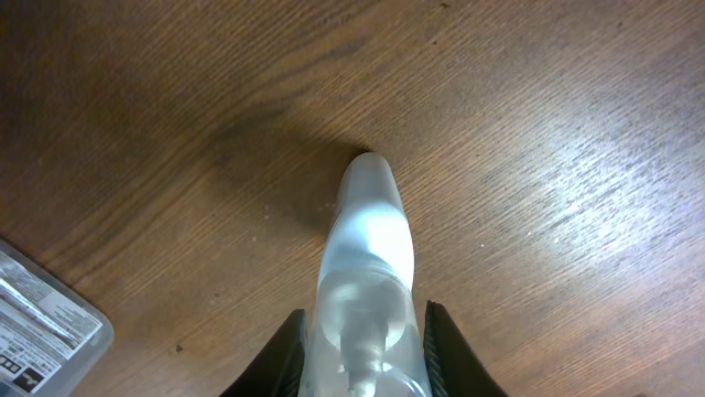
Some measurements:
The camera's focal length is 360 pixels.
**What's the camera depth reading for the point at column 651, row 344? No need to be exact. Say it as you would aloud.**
Twenty-four centimetres

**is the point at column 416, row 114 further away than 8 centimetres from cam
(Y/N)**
Y

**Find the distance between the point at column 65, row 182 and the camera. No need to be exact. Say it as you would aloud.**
Twenty-one centimetres

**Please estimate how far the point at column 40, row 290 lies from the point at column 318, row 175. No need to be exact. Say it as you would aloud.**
Eighteen centimetres

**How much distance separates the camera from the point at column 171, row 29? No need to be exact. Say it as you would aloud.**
Eighteen centimetres

